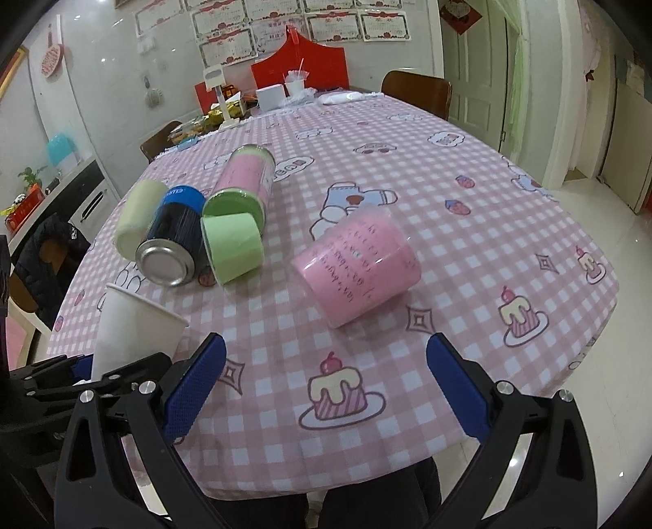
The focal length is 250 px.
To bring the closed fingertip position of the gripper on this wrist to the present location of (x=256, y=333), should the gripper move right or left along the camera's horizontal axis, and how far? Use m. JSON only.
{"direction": "left", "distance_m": 0.054}

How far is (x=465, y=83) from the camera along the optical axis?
1508mm

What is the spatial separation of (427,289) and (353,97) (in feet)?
2.321

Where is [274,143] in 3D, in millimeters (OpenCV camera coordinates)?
(-105, -252, 470)

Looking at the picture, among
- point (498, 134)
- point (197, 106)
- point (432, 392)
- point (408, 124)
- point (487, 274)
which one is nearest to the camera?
point (432, 392)

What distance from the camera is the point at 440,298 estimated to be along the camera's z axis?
17.9 cm

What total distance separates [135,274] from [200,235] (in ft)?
0.407

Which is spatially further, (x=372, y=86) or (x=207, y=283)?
(x=372, y=86)

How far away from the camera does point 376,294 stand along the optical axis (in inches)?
6.01

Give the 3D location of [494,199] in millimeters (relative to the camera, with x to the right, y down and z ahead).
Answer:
(207, -80, 250)

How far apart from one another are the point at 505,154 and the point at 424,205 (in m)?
2.230

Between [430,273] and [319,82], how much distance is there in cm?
106.9

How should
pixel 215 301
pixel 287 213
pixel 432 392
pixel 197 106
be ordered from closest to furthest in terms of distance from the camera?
pixel 432 392 < pixel 215 301 < pixel 287 213 < pixel 197 106

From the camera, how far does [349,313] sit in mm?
152

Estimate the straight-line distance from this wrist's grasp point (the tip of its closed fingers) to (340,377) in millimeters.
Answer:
44

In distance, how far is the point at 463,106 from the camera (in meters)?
1.691

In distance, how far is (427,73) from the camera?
106.6 centimetres

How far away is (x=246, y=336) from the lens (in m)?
0.183

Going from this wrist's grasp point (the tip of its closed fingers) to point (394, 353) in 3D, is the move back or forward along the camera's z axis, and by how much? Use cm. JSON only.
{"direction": "forward", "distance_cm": 2.8}

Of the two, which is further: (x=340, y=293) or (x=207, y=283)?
(x=207, y=283)

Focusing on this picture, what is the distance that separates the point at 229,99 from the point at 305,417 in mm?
1075

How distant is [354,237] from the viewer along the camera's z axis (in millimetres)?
151

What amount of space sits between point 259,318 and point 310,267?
0.246ft

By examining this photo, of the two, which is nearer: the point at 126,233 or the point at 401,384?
the point at 401,384

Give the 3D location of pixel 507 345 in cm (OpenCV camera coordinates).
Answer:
(13.2, 5.8, 14.0)

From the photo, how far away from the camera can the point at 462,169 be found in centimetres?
30.3

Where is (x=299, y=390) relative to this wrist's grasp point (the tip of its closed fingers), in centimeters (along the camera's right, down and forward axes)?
(-1.8, 4.6, 2.0)
